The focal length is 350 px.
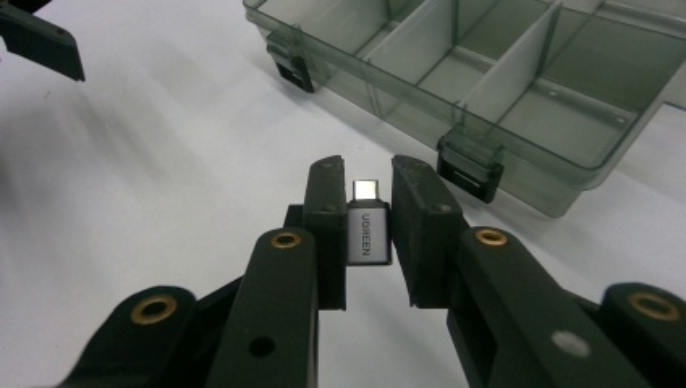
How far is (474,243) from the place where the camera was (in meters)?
0.07

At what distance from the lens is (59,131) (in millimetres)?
259

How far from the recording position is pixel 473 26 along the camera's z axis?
0.18 meters

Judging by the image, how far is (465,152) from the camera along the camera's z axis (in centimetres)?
13.2

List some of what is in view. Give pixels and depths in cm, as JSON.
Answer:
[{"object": "open box", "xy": [518, 73], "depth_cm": 15.0}]

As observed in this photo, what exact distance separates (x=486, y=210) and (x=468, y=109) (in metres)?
0.04

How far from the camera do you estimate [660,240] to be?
12.8 cm

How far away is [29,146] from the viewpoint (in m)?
0.26

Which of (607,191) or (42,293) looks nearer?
(607,191)

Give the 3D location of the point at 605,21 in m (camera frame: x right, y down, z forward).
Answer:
(0.099, -0.064, 0.131)

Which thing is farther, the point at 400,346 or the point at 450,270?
the point at 400,346

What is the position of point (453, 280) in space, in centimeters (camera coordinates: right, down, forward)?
(2.4, 1.9, 7.7)

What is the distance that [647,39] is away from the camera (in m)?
0.12

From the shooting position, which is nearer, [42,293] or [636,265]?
[636,265]

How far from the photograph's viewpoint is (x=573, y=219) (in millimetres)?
139

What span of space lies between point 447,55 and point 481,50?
1.8 cm

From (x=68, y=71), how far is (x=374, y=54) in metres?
0.16

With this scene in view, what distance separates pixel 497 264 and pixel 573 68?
0.14 meters
